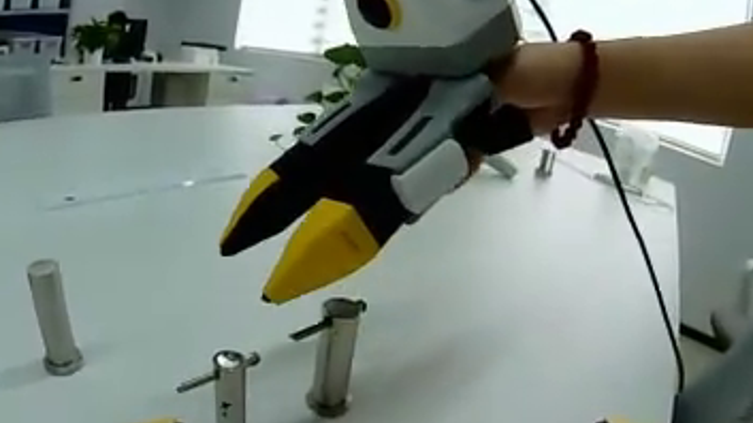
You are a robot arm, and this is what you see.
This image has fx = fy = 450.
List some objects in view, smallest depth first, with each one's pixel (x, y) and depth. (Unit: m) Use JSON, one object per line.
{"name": "silver metal cylinder", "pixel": [62, 355], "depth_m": 0.203}
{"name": "silver metal cylinder", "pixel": [329, 394], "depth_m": 0.230}

